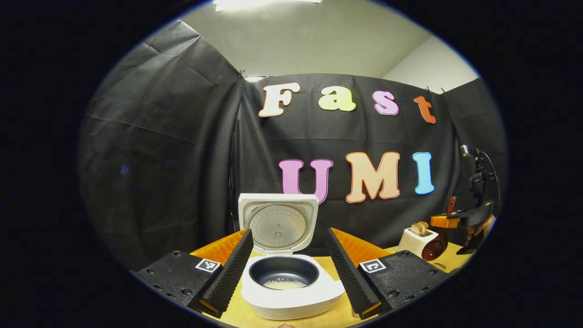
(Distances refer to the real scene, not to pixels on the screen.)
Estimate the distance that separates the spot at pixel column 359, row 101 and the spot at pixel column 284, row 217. approximately 34.6 inches
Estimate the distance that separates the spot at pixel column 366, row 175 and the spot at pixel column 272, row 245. approximately 23.5 inches
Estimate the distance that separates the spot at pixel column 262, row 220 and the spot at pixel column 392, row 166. approximately 28.9 inches
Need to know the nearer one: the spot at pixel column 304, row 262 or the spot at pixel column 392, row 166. the spot at pixel column 304, row 262
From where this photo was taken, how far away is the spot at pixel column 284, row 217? approximately 16.8 inches
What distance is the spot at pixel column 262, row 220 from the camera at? approximately 16.4 inches
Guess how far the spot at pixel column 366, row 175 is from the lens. approximately 27.7 inches
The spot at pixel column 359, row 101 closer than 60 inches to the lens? yes
